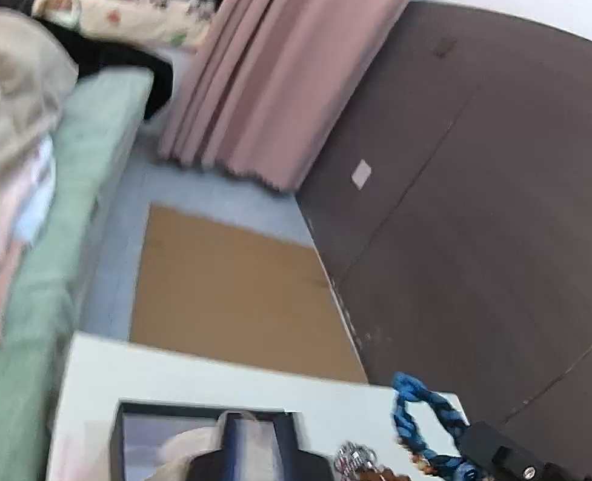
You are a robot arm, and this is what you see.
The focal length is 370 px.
Operator: Let me know the depth of the dark panelled wall at [526, 209]. Tell me briefly.
Robot: Maybe 0.766 m.
Operator: What is the depth separation between the box at [145, 439] and the surface at [31, 315], the farther of the two? Tell me briefly.
Robot: 0.059 m more distance.
Operator: Is the table at [96, 384] nearer than 0.1 m to the camera or not? Answer yes or no.
Robot: No.
Operator: How much farther into the scene does the surface at [412, 236] lie than the surface at [113, 383]? Tell me briefly.
Robot: I'd say 0.861 m.
Operator: Tell me: the surface at [460, 105] or the surface at [286, 19], which is nearer the camera? Tell me briefly.
Robot: The surface at [460, 105], it seems.
Operator: Can you tell how far the surface at [361, 17] is from the camera? Tell me briefly.
Robot: 1.344 m or so.
